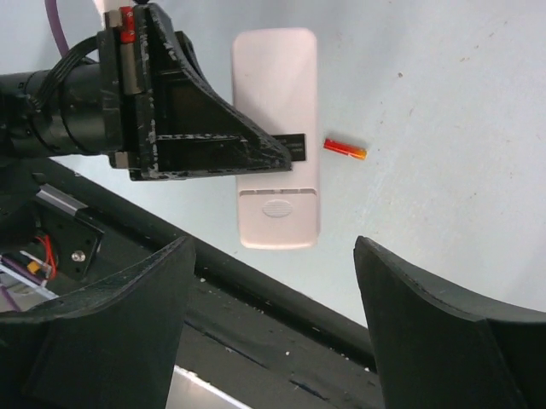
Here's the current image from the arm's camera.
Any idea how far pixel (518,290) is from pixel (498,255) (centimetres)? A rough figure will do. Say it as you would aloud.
Four centimetres.
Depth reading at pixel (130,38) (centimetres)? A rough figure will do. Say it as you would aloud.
Nineteen centimetres.
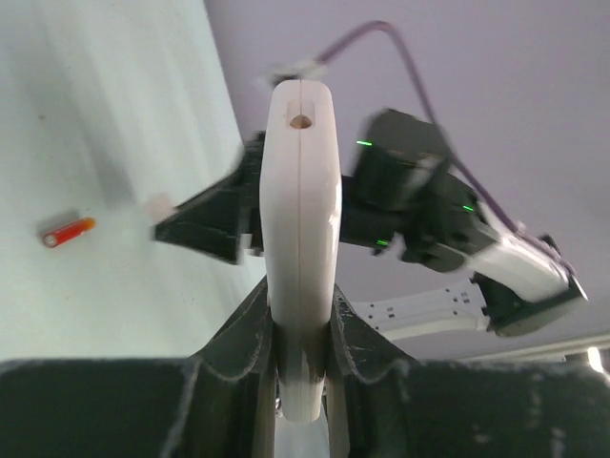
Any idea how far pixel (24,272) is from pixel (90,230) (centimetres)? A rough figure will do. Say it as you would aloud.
Seven centimetres.
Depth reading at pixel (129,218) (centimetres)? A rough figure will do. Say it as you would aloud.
Thirty-five centimetres.
